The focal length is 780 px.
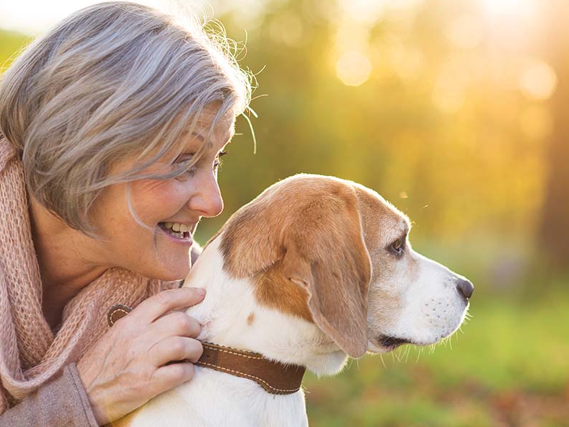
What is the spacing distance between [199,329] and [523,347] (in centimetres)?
502

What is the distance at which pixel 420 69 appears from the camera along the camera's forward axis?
1906 centimetres

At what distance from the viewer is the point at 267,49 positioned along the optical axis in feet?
57.9

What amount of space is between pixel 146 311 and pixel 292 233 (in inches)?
19.5

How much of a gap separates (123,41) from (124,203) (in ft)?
1.66

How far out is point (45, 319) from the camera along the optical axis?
2.57 metres

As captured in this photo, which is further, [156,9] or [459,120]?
[459,120]

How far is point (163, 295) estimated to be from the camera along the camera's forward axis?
2331mm

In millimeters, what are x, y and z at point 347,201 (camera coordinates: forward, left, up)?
(2440, -195, 37)

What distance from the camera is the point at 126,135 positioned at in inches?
92.4

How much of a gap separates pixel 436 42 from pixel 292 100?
3606mm

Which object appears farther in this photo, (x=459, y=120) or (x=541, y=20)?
(x=459, y=120)

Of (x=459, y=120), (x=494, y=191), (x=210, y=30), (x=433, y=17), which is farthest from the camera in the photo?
(x=494, y=191)

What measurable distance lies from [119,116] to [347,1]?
15.9m

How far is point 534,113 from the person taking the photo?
18.6 metres

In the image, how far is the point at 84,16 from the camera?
8.27 ft

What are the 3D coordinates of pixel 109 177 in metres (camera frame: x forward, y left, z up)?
(2.37, 0.53, 0.11)

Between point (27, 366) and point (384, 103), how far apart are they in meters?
17.8

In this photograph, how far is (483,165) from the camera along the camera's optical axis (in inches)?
929

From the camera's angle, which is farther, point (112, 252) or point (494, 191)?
point (494, 191)

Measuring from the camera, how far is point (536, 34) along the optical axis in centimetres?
1112

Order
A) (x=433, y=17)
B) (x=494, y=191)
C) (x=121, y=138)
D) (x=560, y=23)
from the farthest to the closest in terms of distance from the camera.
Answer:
(x=494, y=191) > (x=433, y=17) > (x=560, y=23) > (x=121, y=138)

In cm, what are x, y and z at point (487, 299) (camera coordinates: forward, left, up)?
(834, -216, -91)
